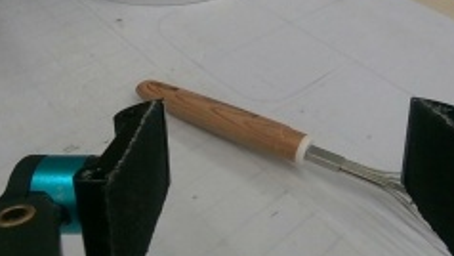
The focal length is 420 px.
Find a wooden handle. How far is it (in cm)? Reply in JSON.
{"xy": [237, 125], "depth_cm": 24.3}
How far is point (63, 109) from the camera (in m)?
0.271
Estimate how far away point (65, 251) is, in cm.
19.9
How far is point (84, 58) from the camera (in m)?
0.314
